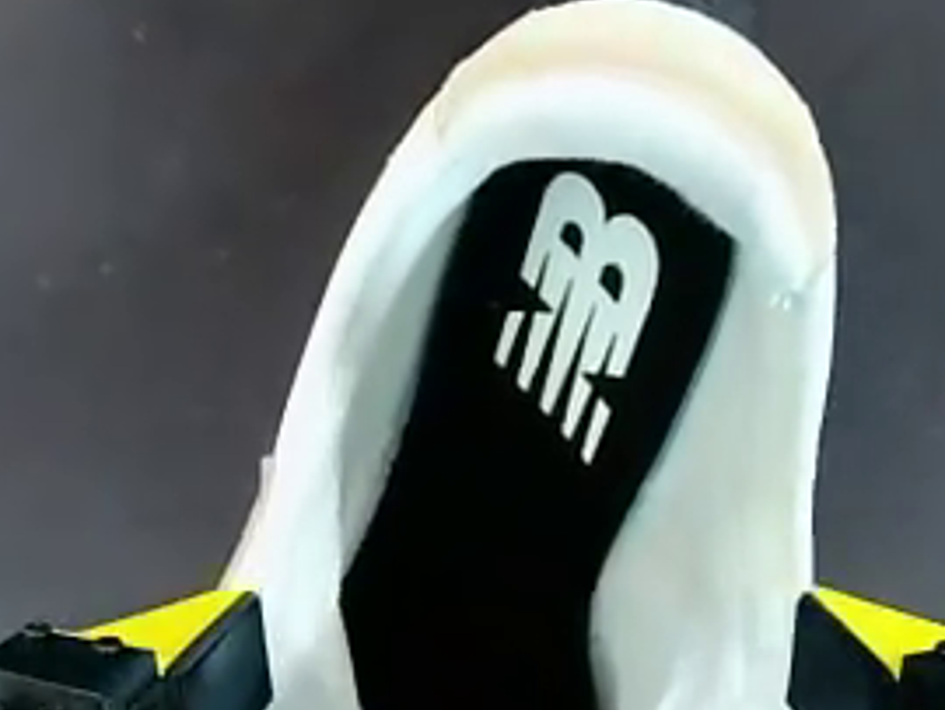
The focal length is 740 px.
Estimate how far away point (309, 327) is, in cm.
20.7
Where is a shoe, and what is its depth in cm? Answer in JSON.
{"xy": [526, 554], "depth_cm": 17.0}
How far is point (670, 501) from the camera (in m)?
0.15
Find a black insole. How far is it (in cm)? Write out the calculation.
Position in the image: (558, 355)
Edges: (392, 464), (622, 525)
Size in the image = sqrt((622 - 392)^2 + (525 - 464)^2) = 238 px
True size: about 5.6 cm
Distance = focal length * true size / size in the image = 740 * 5.6 / 238 = 17.4 cm
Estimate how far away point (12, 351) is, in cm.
21.9
